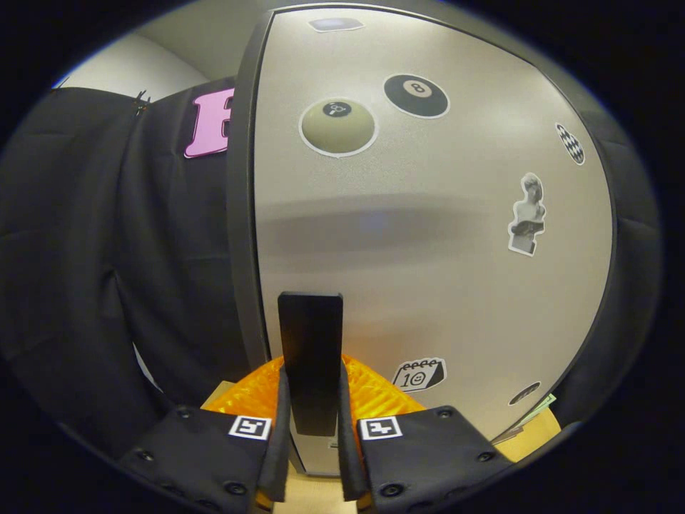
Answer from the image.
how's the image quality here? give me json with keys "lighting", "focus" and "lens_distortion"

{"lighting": "adequate indoor light", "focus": "mostly sharp", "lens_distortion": "strong fisheye with dark corners"}

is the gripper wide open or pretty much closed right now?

it's mostly closed, with just a narrow gap between the fingers.

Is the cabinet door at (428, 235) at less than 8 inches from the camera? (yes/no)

yes

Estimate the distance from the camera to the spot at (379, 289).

Its depth is about 5.1 inches.

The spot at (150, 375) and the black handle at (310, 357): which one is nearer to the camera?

The black handle at (310, 357) is closer.

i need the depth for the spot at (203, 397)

The spot at (203, 397) sits about 25.1 inches away.

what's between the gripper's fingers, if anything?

a black rectangular bar

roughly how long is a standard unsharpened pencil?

a standard new pencil is about 19 cm long, or roughly 7.5 inches.

